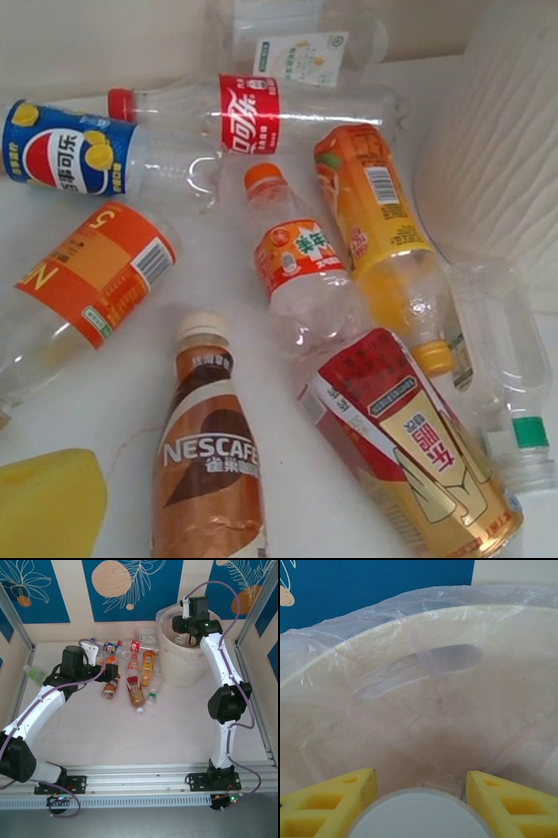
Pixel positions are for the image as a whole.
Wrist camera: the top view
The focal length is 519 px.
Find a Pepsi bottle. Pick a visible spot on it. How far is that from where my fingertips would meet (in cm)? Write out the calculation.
Where the fingertips would meet: pixel (360, 474), depth ~ 9.4 cm
Pepsi bottle: pixel (62, 158), depth ~ 34.0 cm
Forward = object depth - fingertip depth = 34.0 - 9.4 = 24.6 cm
Right of the fingertips ~ -19.3 cm
Down from the fingertips ~ -11.7 cm
Straight-line distance = sqrt(forward**2 + right**2 + down**2) = sqrt(24.6**2 + (-19.3)**2 + (-11.7)**2) = 33.4 cm
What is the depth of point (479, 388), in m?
0.345
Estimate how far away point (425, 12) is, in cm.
54.1
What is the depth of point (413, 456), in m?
0.284
